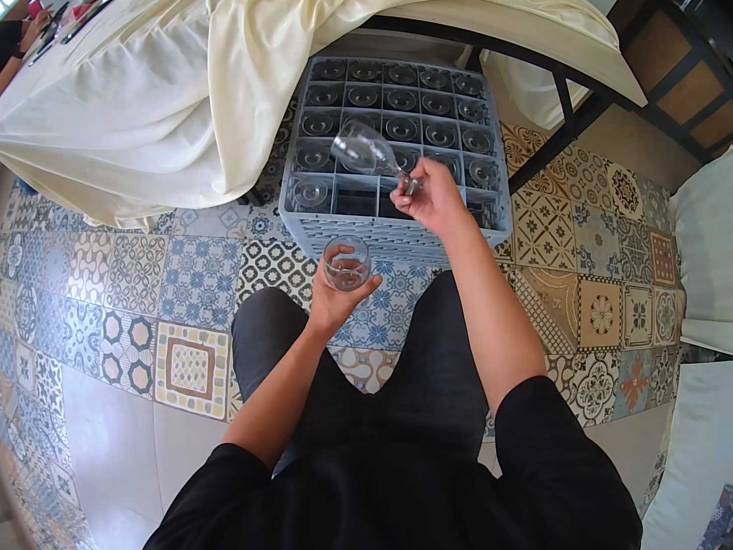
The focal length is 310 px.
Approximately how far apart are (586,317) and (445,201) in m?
0.931

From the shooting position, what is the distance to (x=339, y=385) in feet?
1.823

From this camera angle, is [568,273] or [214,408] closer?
[214,408]

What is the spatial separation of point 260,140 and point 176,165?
1.215ft

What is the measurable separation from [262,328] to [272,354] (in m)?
0.057

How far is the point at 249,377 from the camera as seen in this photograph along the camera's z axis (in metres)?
0.499

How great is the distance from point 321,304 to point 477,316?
250mm

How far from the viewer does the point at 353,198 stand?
0.761m

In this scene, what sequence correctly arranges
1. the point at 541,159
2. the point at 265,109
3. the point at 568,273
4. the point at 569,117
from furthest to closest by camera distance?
the point at 568,273
the point at 541,159
the point at 569,117
the point at 265,109

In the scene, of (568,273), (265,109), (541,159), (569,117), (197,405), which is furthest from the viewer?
(568,273)

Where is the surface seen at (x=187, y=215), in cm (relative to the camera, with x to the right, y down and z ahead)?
(-63.9, -21.5, 94.3)

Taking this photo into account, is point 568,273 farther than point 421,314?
Yes

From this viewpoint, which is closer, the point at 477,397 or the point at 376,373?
the point at 477,397

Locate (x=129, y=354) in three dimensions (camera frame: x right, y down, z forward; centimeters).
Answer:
(-85.4, 29.3, 82.9)

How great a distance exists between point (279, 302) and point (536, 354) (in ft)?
1.419

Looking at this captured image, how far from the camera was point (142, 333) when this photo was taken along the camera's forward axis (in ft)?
2.785

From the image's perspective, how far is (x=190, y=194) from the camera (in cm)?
77.4

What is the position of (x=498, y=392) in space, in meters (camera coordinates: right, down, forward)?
(0.181, 0.158, 0.363)

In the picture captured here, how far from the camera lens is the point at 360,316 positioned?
0.902m

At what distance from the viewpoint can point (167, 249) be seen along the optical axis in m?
0.905

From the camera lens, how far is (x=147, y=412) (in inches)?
31.80

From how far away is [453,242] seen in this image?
0.435m

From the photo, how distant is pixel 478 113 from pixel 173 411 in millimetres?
1309
